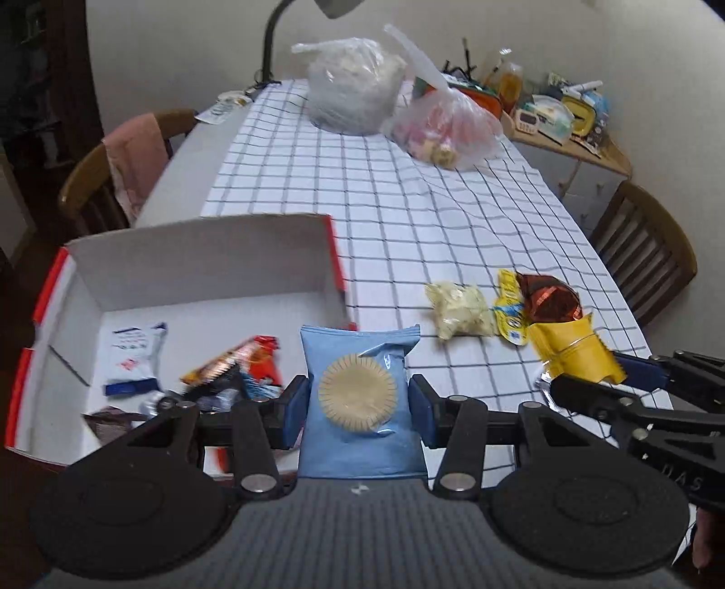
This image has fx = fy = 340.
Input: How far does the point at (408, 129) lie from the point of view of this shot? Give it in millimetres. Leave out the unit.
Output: 596
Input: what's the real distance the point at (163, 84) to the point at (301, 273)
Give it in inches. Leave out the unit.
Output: 37.4
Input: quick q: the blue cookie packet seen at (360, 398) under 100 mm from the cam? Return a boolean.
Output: False
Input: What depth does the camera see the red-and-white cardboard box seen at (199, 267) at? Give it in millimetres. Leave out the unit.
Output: 312
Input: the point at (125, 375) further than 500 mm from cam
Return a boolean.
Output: False
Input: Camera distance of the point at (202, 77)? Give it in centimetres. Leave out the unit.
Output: 78.8
